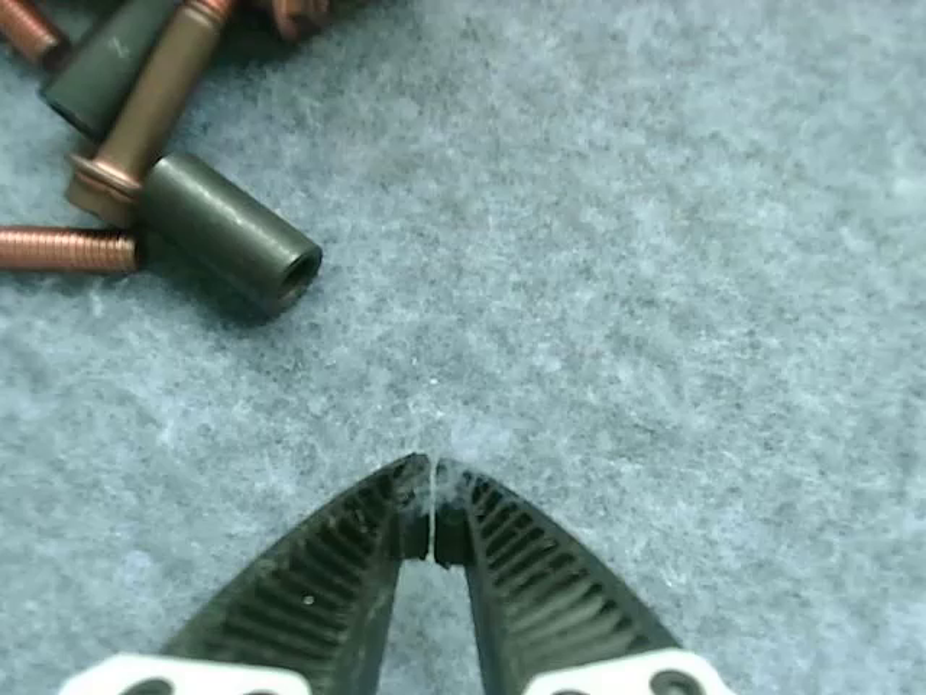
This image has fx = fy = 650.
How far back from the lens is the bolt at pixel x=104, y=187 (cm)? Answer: 13.0
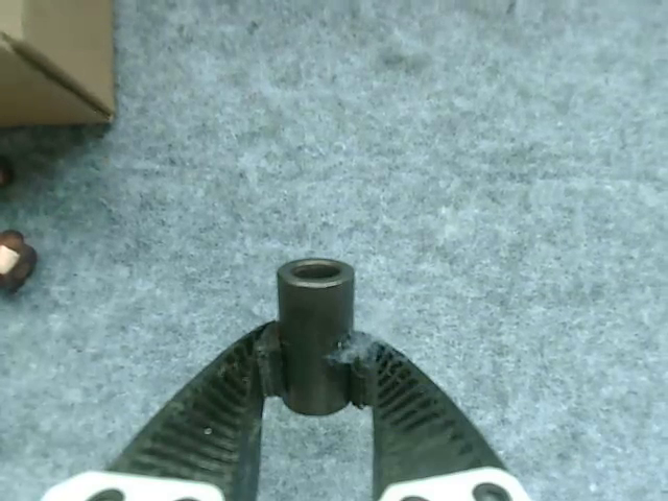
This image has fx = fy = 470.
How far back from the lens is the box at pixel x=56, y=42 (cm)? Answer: 12.4
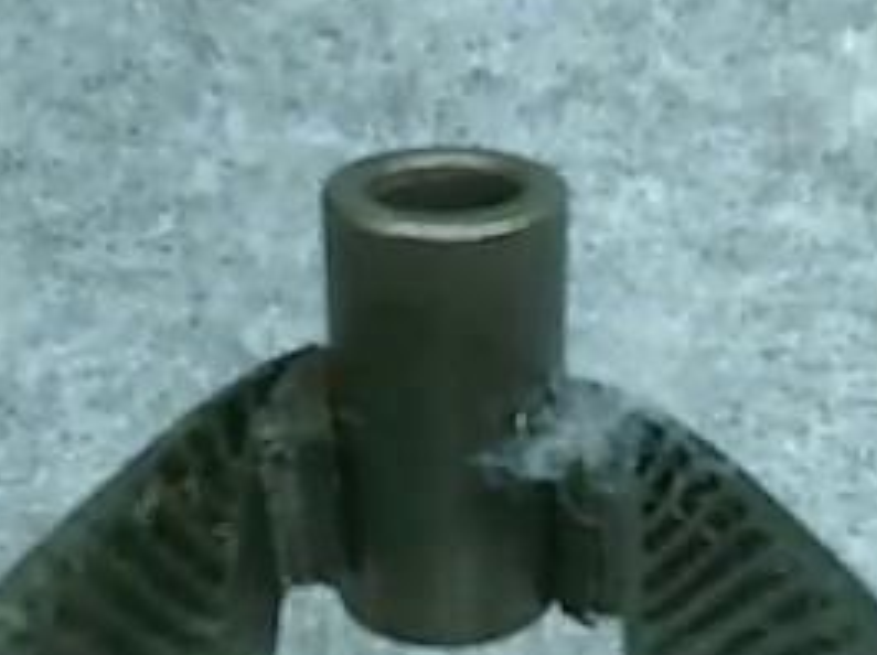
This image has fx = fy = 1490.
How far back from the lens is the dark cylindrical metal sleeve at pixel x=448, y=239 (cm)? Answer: 10.5
